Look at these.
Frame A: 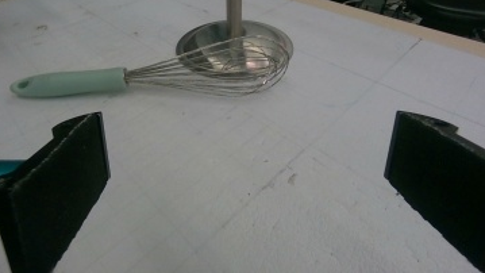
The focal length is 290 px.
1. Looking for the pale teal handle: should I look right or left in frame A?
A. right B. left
B
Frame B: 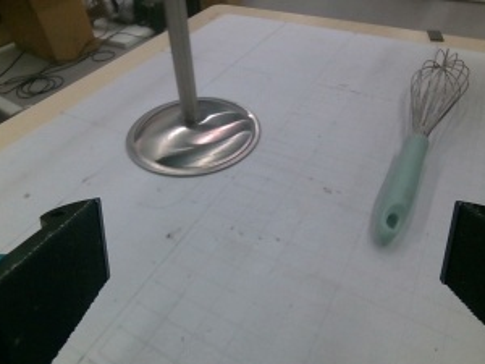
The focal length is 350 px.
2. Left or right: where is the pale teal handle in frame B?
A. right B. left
A
